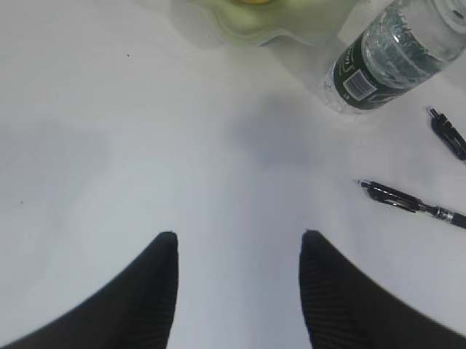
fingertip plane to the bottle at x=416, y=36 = 14.0 centimeters
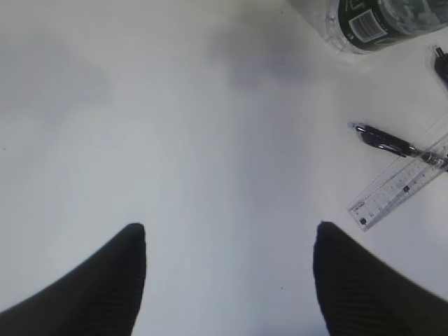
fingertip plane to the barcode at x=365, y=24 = 16.6 centimeters
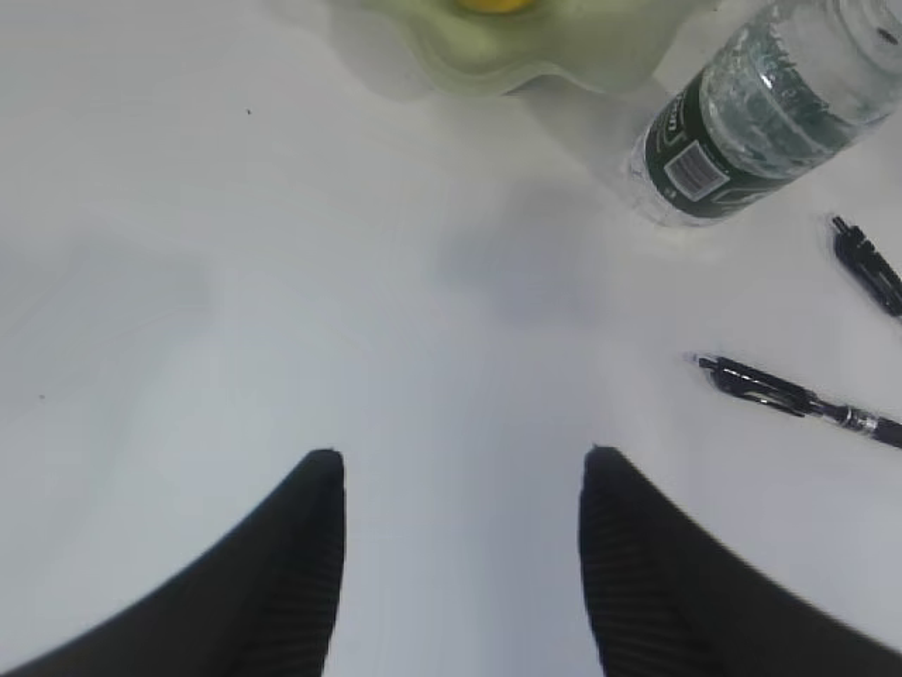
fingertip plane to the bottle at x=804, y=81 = 14.1 centimeters
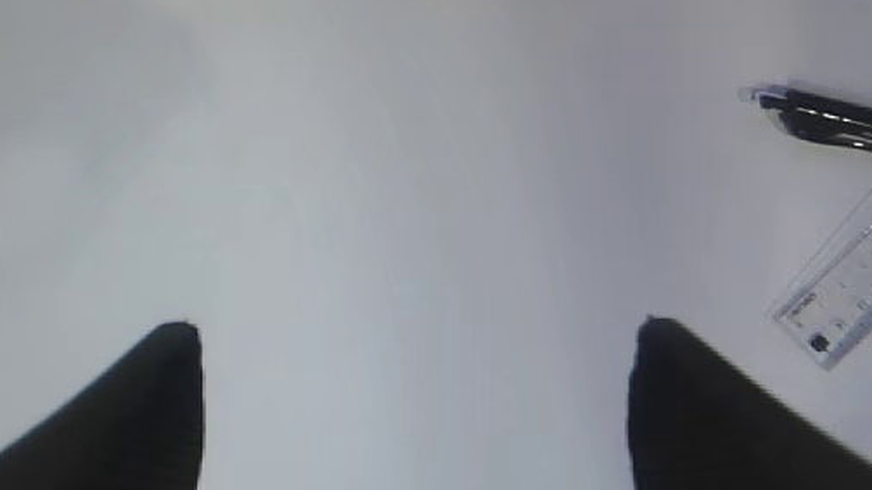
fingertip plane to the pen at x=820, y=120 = 18.0 centimeters
